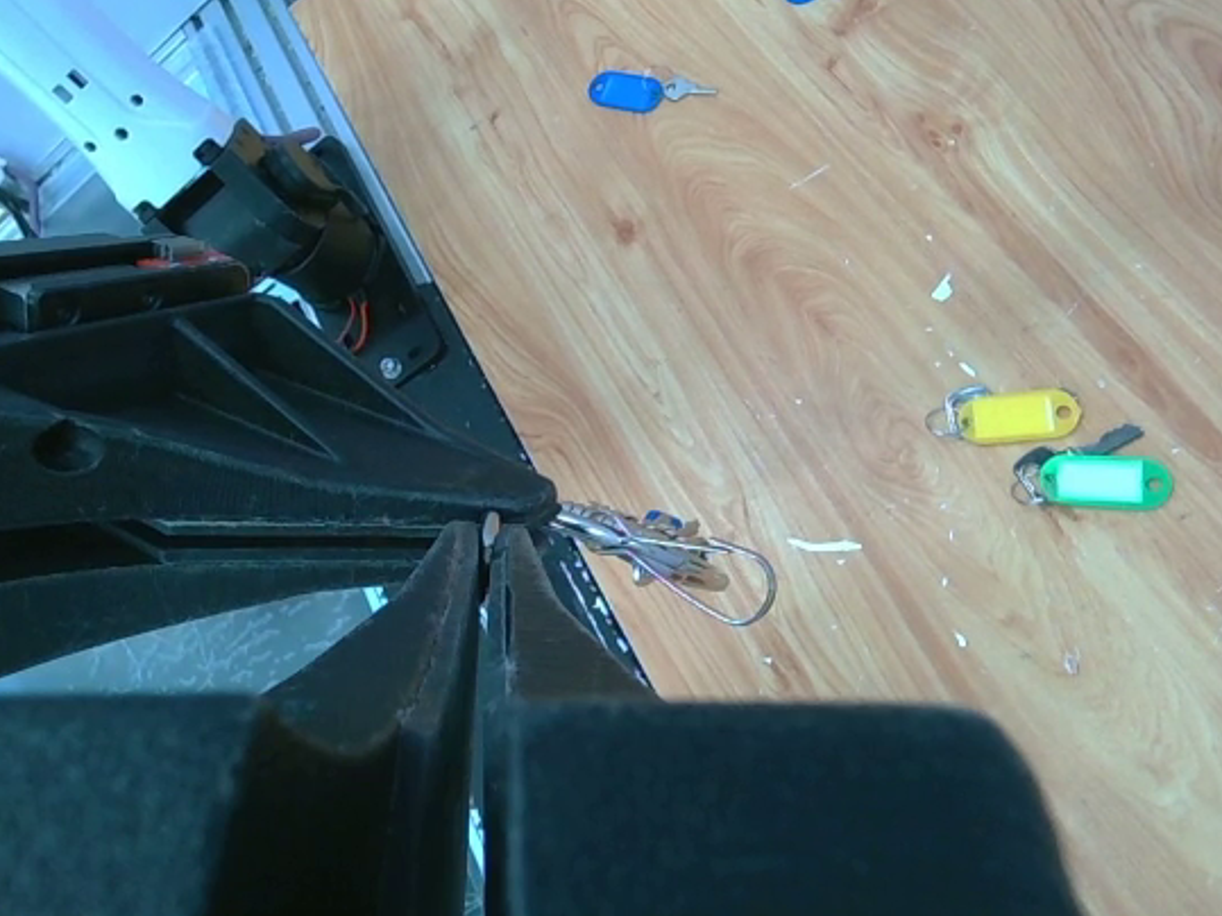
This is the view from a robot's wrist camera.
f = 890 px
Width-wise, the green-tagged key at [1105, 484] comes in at 0.023 metres.
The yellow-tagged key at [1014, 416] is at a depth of 0.398 metres.
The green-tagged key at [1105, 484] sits 0.375 metres from the camera.
